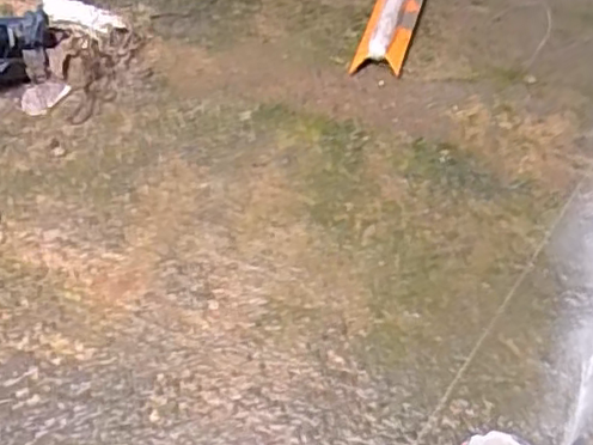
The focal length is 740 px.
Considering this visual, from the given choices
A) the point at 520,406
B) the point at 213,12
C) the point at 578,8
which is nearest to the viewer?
the point at 520,406

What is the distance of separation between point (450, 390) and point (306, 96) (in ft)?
1.271

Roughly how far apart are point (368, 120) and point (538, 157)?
0.181 m

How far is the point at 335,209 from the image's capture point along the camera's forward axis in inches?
28.31

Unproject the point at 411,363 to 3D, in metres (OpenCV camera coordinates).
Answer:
(0.095, 0.116, 0.602)

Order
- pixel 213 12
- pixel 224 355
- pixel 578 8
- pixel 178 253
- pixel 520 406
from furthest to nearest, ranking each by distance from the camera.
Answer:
pixel 213 12 → pixel 578 8 → pixel 178 253 → pixel 224 355 → pixel 520 406

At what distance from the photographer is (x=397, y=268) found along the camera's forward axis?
663 mm

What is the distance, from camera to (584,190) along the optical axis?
687mm

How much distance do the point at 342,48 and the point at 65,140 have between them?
13.02 inches

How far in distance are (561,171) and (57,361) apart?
0.500 metres

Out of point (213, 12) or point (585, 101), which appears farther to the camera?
point (213, 12)

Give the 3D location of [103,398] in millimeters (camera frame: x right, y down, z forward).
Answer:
(-160, 147, 615)

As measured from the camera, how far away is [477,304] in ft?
2.063

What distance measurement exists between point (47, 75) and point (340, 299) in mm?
481

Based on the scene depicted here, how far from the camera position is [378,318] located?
63.6 centimetres

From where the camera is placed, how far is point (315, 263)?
68.1 cm

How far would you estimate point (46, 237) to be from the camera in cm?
74.0

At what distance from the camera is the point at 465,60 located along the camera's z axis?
0.828m

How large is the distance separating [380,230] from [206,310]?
0.588 feet

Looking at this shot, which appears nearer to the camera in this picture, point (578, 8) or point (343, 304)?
point (343, 304)

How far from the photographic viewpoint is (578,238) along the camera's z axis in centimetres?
65.1

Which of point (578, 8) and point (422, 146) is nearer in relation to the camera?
point (422, 146)

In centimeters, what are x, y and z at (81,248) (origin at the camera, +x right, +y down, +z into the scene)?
(-20.9, 2.5, 72.5)
